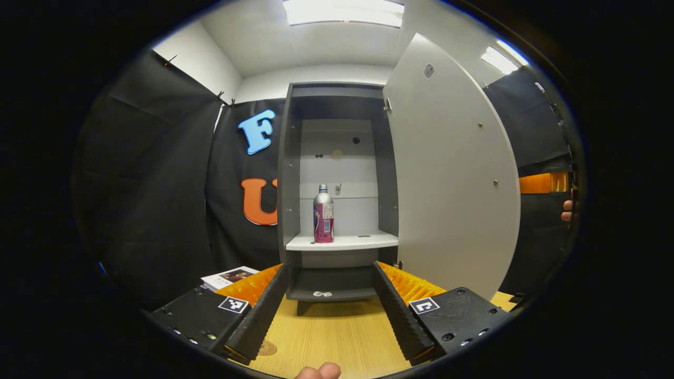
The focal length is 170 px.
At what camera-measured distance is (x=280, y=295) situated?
111mm

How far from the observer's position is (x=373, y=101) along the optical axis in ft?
1.835

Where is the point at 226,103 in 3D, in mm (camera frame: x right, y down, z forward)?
(-847, -762, 936)

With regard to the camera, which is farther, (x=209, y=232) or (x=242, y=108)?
(x=242, y=108)

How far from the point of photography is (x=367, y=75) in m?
1.483

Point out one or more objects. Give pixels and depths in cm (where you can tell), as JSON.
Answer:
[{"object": "bottle", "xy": [324, 214], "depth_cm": 48.3}, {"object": "desk", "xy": [326, 337]}, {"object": "coaster", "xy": [267, 347]}, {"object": "cabinet door", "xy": [452, 173], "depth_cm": 24.1}, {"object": "white shelf", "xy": [363, 242], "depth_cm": 48.7}]

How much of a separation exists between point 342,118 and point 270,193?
1.928 ft

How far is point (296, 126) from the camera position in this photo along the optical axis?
642mm

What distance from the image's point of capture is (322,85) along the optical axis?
20.27 inches

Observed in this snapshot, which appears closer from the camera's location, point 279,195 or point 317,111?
point 279,195

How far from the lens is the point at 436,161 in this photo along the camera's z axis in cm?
28.8

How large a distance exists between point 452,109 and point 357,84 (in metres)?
0.446

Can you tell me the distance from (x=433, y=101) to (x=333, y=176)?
1.837 feet

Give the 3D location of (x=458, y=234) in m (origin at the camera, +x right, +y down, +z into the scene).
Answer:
(0.208, 0.084, 0.219)

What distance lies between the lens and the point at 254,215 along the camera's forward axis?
846mm

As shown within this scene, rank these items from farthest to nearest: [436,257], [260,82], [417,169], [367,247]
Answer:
1. [260,82]
2. [367,247]
3. [417,169]
4. [436,257]

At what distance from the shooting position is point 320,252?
0.661 metres

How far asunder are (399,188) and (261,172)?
765 mm
